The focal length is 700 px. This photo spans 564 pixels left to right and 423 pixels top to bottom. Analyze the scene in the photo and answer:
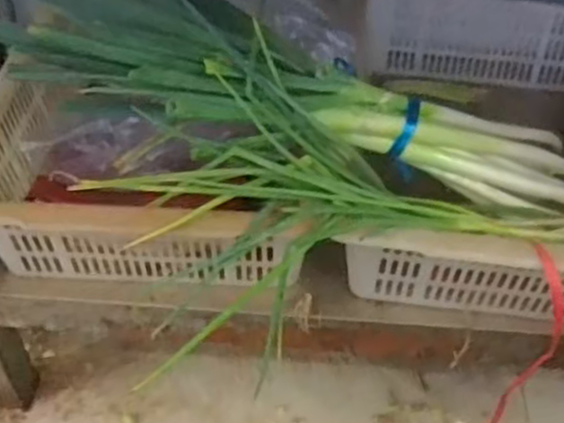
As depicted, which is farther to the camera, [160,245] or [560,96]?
[560,96]

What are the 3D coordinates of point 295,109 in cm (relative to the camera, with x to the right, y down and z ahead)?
(1.3, -9.9, 67.5)

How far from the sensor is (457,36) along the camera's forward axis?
109.5 centimetres

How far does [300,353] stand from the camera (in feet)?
3.496

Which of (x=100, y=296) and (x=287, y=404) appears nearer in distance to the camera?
(x=100, y=296)

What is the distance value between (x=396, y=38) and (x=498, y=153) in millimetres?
350

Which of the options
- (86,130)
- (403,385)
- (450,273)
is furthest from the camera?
(403,385)

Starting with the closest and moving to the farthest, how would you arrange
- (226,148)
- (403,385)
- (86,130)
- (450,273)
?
(226,148) < (450,273) < (86,130) < (403,385)

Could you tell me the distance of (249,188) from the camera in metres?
0.676

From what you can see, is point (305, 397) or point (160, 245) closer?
point (160, 245)

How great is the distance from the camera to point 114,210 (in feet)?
2.281

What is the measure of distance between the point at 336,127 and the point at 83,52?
0.859 ft

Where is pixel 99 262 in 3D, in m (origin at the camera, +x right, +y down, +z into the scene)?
(-0.207, 0.058, 0.797)

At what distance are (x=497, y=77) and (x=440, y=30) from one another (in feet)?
0.392

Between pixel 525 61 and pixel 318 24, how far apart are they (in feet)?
1.314

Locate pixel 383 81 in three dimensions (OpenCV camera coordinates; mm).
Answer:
(165, -212, 1129)

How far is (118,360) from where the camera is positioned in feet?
3.492

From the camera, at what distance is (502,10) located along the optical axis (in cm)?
106.1

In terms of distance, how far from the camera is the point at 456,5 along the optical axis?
3.518 ft

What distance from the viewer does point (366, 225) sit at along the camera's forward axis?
68.3 cm

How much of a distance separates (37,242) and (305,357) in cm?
46.0

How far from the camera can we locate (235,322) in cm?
82.5

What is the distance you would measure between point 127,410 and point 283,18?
0.586 meters
